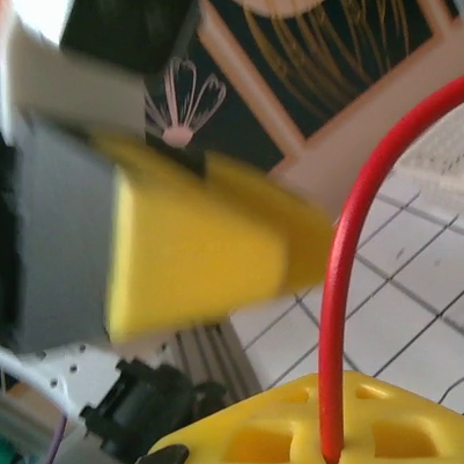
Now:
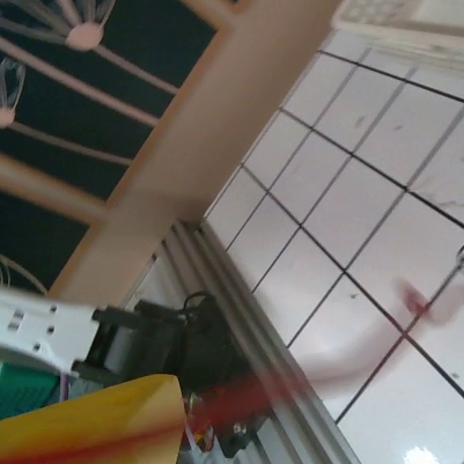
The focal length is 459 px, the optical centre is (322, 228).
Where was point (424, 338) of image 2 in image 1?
hidden
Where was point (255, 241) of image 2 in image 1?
[276, 344]
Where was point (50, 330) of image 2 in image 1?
[72, 368]
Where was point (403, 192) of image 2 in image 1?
[435, 318]
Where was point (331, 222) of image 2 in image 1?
[360, 338]
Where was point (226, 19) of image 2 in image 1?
[294, 149]
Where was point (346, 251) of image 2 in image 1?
[372, 366]
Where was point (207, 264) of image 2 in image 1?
[221, 360]
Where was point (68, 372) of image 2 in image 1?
[75, 418]
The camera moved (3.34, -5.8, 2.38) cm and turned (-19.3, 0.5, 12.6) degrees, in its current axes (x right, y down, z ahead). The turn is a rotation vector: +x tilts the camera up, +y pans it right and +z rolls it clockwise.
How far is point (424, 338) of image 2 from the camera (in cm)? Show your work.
Same point in image 1: hidden, so can't triangulate
Depth ≈ 36.4 cm
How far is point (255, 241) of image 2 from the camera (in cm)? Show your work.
Same point in image 1: (276, 344)
Lens distortion: small
With the camera's turn undone = (276, 344) rotated by (19.3, -0.5, -12.6) degrees = (282, 196)
Disparity in y = 196 − 241 = -45 px
Pixels from centre = 196 − 228 = -32 px
Depth = (focal length × move down − pixels from centre × move ahead) ÷ disparity = (459 × (-5.8) − (-32) × 2.38) ÷ (-45) = (-2662.2 − (-76.16)) ÷ (-45) = -2586.04 ÷ (-45) = 57.5 cm
